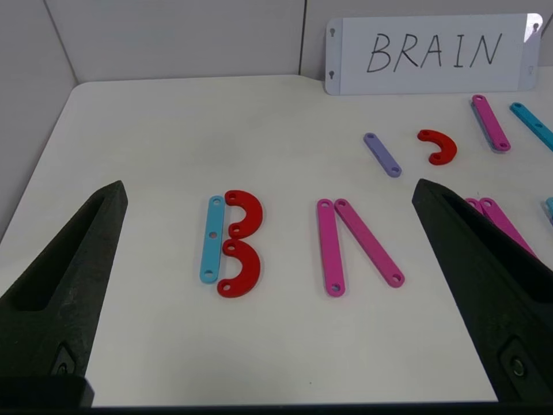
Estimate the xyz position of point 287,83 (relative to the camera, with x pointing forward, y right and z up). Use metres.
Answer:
(0.626, 0.017, 0.208)

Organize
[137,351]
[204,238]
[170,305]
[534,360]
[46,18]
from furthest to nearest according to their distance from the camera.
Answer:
[46,18] → [204,238] → [170,305] → [137,351] → [534,360]

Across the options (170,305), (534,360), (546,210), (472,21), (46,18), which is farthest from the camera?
(472,21)

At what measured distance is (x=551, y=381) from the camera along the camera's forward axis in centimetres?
7.2

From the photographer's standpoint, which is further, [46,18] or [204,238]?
[46,18]

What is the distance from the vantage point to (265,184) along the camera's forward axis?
1.585 feet

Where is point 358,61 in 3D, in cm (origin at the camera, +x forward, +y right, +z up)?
(59.5, 12.7, 22.9)

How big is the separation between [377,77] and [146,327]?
499mm

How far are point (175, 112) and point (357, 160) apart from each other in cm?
29.1

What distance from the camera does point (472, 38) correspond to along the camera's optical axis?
23.41 inches

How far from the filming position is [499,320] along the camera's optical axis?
0.087 meters

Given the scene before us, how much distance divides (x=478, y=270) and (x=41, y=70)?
0.630m

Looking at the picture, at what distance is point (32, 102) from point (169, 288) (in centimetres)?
35.8

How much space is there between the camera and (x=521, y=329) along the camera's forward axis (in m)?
0.080

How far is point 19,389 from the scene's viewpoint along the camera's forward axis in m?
0.057

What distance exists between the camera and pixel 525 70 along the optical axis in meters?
0.612

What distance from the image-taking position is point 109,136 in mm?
539

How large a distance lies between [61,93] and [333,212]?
0.486m

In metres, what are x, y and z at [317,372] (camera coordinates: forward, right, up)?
(0.345, 0.036, -0.151)

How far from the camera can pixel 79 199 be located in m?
0.463

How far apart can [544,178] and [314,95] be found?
33.0cm

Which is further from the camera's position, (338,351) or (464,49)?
(464,49)
